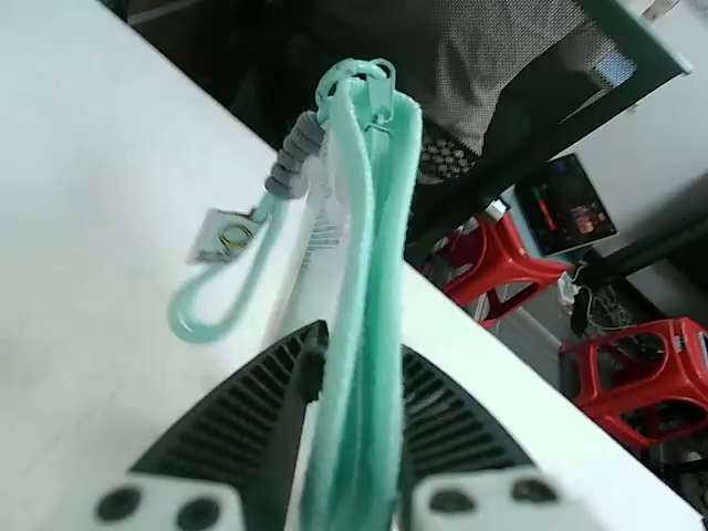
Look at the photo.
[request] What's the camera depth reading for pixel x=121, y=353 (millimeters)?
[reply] roughly 304 mm
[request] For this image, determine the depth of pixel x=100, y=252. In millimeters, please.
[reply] roughly 328 mm
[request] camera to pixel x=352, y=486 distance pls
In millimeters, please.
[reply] roughly 98 mm
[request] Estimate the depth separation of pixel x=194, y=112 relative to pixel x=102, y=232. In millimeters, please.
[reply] roughly 105 mm
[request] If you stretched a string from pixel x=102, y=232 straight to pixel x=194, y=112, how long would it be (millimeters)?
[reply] roughly 156 mm
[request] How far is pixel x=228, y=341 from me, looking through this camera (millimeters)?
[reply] roughly 351 mm
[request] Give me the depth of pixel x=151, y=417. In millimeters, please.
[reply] roughly 296 mm
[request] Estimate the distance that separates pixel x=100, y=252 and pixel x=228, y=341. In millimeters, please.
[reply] roughly 102 mm
